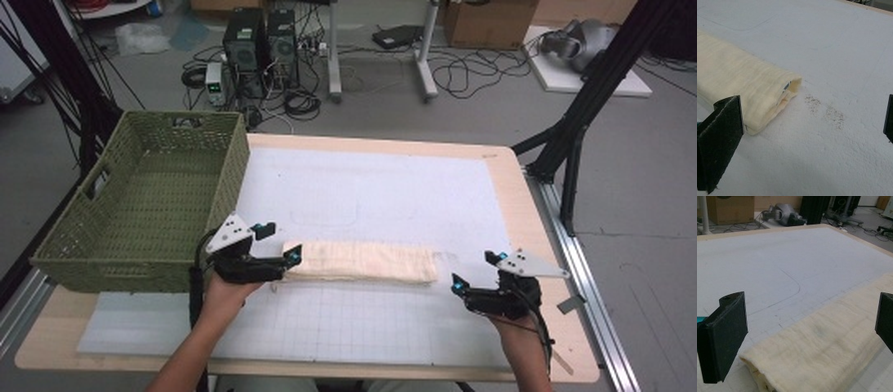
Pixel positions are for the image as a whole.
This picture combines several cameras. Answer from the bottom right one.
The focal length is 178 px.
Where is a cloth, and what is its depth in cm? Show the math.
Position in the image: (833, 339)
Edges: (823, 307), (860, 372)
Apparent size = sqrt((860 - 823)^2 + (372 - 307)^2) = 75 px
Physical size ≈ 8.0 cm
Depth = focal length * physical size / apparent size = 178 * 8.0 / 75 = 19.0 cm
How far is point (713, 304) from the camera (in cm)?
22.4
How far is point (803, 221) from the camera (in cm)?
236.5
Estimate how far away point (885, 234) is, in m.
3.23
